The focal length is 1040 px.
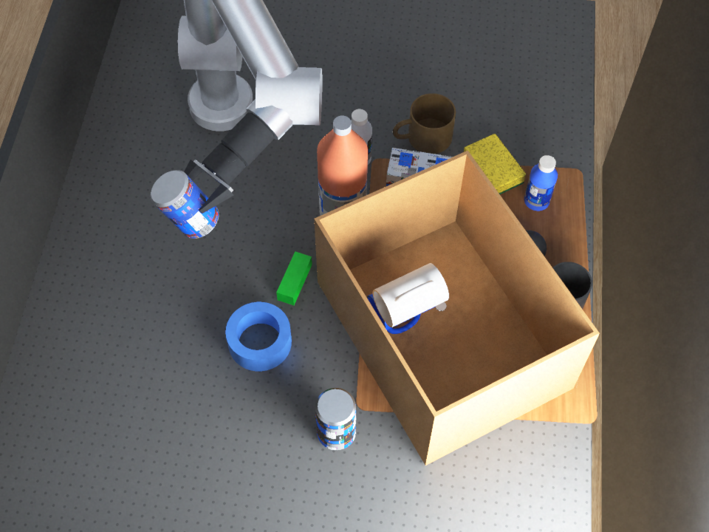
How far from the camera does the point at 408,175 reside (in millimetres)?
1960

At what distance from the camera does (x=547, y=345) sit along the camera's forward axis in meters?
1.84

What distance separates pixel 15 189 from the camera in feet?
5.92

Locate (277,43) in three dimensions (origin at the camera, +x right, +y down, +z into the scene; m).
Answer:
(-0.131, -0.379, 1.774)

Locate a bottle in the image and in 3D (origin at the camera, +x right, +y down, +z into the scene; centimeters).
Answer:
(341,166), at (-2.2, -16.9, 177.3)

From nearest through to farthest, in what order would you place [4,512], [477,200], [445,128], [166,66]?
[4,512] < [477,200] < [445,128] < [166,66]

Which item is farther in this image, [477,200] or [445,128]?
[445,128]

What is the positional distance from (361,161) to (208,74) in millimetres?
406

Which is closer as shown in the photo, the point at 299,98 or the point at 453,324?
the point at 299,98

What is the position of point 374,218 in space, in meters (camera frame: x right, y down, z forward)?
(0.036, -0.084, 1.831)

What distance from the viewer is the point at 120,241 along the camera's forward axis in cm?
197.9

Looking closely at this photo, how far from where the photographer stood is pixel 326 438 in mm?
1734

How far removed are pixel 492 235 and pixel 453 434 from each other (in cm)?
37.7

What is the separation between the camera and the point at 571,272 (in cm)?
187.8

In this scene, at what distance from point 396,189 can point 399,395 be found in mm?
352

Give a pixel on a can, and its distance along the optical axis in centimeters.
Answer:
(183, 204), 173.5 centimeters

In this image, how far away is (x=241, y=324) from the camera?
186.1cm

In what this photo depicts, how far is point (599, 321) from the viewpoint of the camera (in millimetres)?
2591

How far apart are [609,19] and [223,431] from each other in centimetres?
191.6
